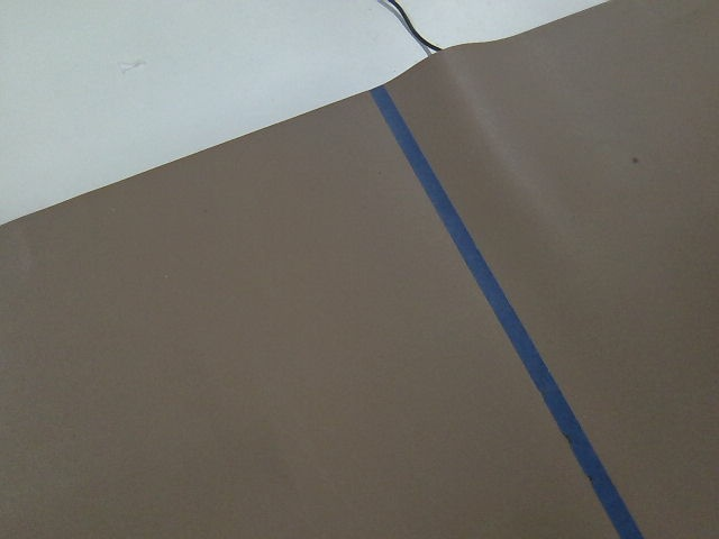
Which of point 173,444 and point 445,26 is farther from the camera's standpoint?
point 445,26

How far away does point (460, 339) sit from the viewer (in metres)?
0.28

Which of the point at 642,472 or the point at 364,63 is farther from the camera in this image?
the point at 364,63

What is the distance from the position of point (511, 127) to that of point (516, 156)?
0.02 metres

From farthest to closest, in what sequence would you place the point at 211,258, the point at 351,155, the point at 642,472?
the point at 351,155 → the point at 211,258 → the point at 642,472

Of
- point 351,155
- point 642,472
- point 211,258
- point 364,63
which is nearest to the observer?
point 642,472

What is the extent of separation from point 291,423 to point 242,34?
1.272ft

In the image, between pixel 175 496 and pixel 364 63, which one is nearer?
pixel 175 496

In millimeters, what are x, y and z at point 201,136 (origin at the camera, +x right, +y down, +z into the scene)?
(-137, -118, 453)

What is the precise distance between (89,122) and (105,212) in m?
0.19

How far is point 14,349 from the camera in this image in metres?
0.29

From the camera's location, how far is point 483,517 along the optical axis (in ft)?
0.82

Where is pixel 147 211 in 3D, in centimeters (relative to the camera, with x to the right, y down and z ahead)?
(-12.8, -3.7, 31.5)

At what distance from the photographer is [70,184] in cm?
43.7

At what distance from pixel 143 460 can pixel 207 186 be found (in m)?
0.16

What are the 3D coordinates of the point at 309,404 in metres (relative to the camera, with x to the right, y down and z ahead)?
(-0.026, 0.069, 0.272)

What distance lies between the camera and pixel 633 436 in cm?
26.1

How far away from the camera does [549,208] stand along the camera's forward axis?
0.31 metres

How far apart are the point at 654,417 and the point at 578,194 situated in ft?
0.43

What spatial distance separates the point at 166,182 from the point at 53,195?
0.18 meters

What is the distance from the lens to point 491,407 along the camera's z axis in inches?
10.58

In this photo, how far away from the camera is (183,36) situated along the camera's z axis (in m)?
0.50

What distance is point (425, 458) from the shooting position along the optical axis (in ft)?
0.86
